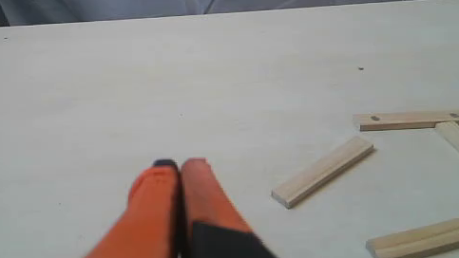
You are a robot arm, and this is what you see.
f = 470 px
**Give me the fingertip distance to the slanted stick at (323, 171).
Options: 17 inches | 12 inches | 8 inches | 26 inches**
12 inches

